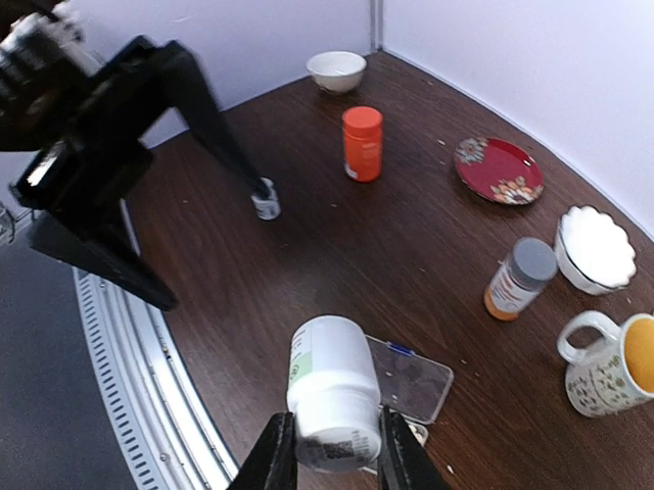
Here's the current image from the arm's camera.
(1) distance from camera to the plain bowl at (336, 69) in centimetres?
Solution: About 67.7 centimeters.
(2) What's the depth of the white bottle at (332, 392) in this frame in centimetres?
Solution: About 9.0 centimeters.
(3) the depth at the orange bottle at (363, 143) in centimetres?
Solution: About 46.5 centimeters.
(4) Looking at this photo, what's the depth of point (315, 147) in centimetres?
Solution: About 58.5 centimeters.
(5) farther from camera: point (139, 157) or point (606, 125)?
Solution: Point (606, 125).
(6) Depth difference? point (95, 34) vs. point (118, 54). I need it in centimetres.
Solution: About 32.3 centimeters.
